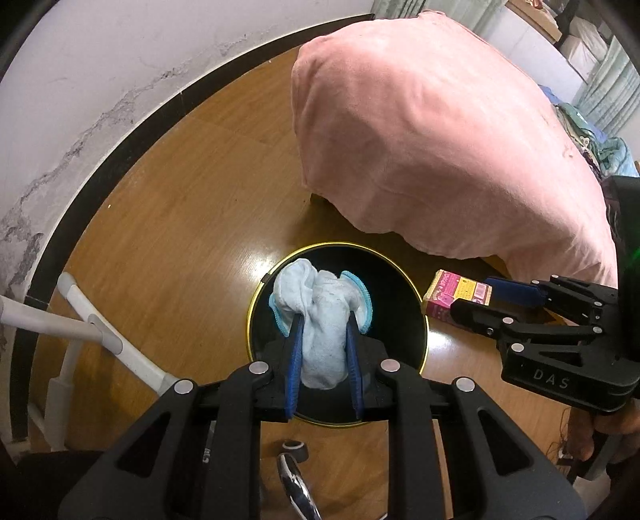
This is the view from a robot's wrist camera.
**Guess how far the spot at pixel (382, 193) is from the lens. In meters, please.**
0.33 meters.

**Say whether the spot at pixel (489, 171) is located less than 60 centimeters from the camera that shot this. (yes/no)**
Yes

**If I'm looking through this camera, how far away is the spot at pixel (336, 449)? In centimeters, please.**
About 43 centimeters.

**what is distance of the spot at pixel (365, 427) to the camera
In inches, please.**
About 18 inches.

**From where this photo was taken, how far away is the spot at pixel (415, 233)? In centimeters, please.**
Approximately 37 centimeters.

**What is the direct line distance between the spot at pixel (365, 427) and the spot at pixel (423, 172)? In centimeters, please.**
I get 53 centimeters.

